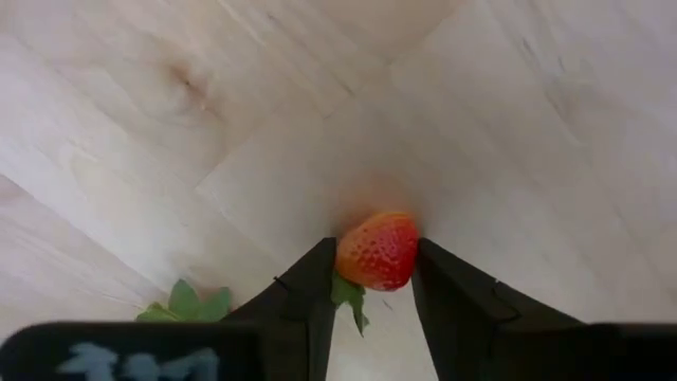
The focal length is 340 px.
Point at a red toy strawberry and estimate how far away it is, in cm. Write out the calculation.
Location: (379, 245)
Opposite edges: (344, 237), (399, 287)
Span in pixels = √((399 - 344)² + (287 - 237)²) = 74 px
Real span ≈ 2.1 cm
Depth = focal length × real span / span in pixels = 340 × 2.1 / 74 = 9.6 cm
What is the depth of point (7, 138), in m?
0.105
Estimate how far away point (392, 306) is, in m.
0.118
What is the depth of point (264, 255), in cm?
11.4
